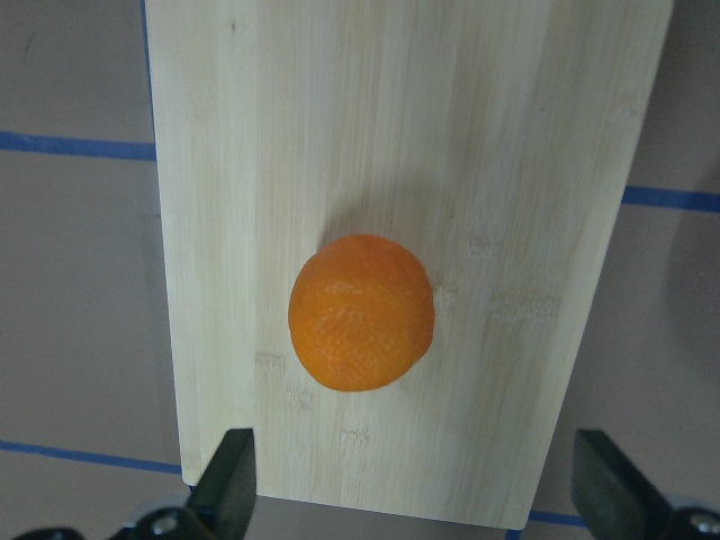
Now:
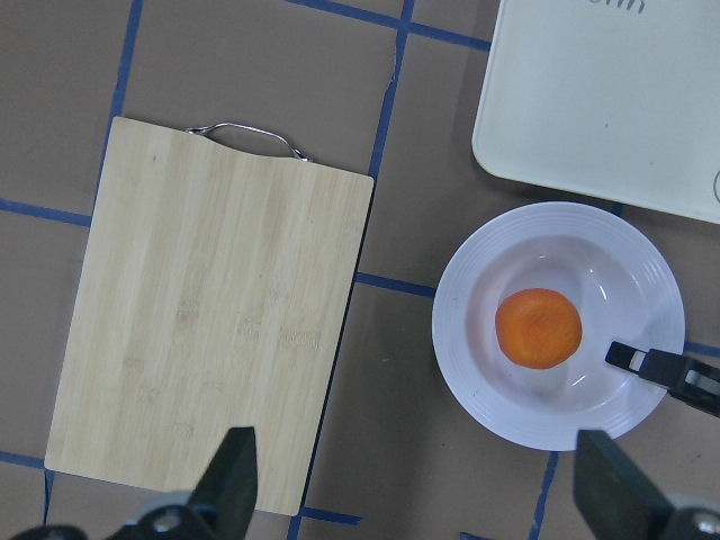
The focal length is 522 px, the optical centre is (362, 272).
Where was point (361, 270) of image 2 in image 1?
[635, 182]
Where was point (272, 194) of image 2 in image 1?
[464, 59]
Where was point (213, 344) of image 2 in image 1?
hidden
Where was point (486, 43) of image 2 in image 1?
out of view
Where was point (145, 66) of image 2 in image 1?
out of view
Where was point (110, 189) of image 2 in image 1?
[173, 96]
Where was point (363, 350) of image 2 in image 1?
[630, 314]
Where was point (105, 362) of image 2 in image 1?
[230, 361]
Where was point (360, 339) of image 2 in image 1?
[625, 298]
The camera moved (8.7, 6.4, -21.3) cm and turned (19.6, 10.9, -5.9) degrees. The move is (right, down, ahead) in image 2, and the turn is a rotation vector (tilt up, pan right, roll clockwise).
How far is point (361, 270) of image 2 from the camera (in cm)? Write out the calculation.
Match in image 1: (635, 182)
Lens distortion: small
With the camera's turn undone = (635, 182) rotated by (-19.6, -10.9, 5.9) degrees = (518, 384)
Disparity in x = 518 - 361 = 157 px
Pixels from centre = 518 - 362 = 156 px
Depth = (focal length · move right - pixels from centre · move ahead) / disparity = (522 · 8.7 - 156 · (-21.3)) / 157 = (4541.4 - (-3322.8)) / 157 = 7864.2 / 157 = 50.1 cm
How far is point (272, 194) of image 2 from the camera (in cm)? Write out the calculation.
Match in image 1: (464, 59)
Lens distortion: small
With the camera's turn undone = (464, 59) rotated by (-19.6, -10.9, 5.9) degrees = (370, 256)
Disparity in x = 370 - 272 = 98 px
Pixels from centre = 370 - 362 = 8 px
Depth = (focal length · move right - pixels from centre · move ahead) / disparity = (522 · 8.7 - 8 · (-21.3)) / 98 = (4541.4 - (-170.4)) / 98 = 4711.8 / 98 = 48.1 cm
